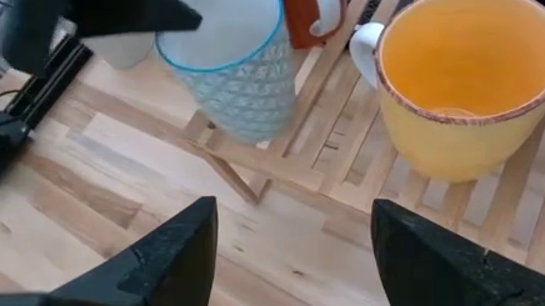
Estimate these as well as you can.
How much more distant than the spot at x=448, y=287 is the spot at x=393, y=281?
1. 2.2 centimetres 2. 3.8 centimetres

1

What distance is the spot at x=311, y=15 from the camera at?
1. 22.5 centimetres 2. 15.6 centimetres 3. 47.0 centimetres 4. 32.6 centimetres

4

Could you tell me how far apart the spot at x=448, y=287 and the spot at x=393, y=281 really are?

2.3 centimetres

Of the two, the spot at x=234, y=51 and the spot at x=223, y=214, which one is farther back?
1. the spot at x=234, y=51 2. the spot at x=223, y=214

2

